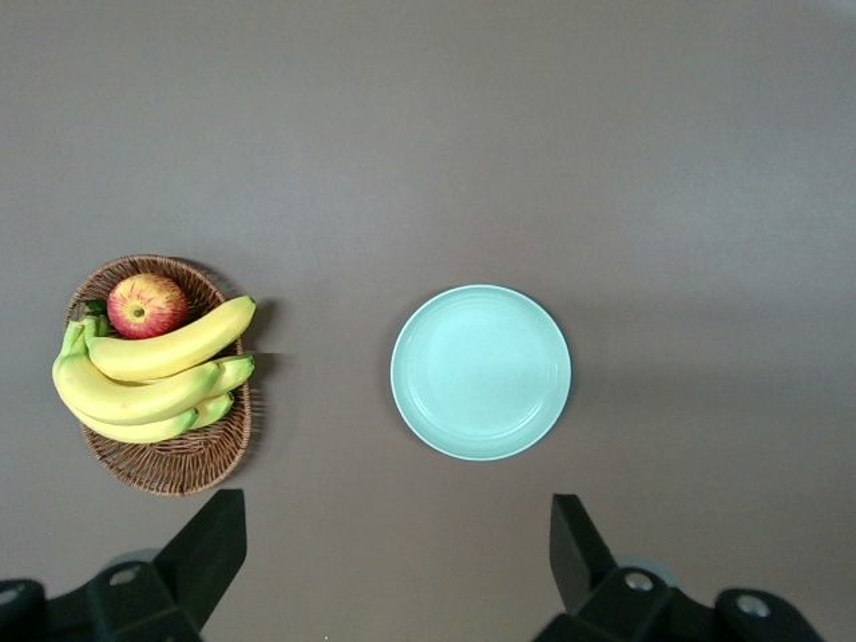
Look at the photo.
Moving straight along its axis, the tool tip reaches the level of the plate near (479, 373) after 42.8 centimetres.
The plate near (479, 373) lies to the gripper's right.
